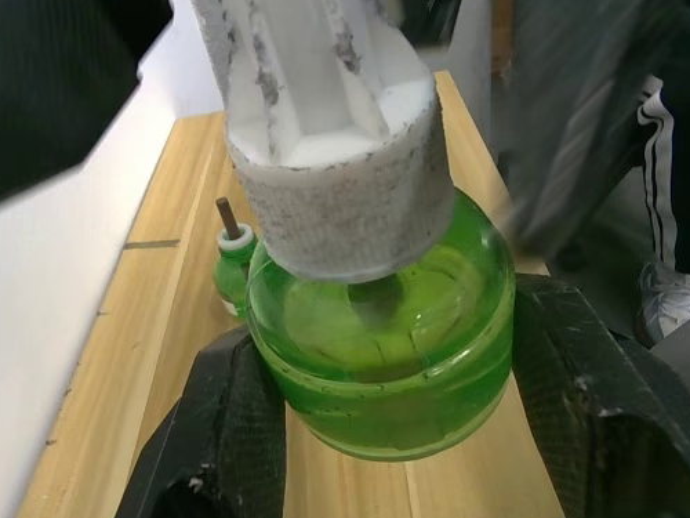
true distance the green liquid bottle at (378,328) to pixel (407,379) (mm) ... 8
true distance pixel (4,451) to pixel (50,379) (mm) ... 56
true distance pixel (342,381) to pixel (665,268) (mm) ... 992
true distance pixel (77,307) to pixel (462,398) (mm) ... 365
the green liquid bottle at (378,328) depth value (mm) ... 73
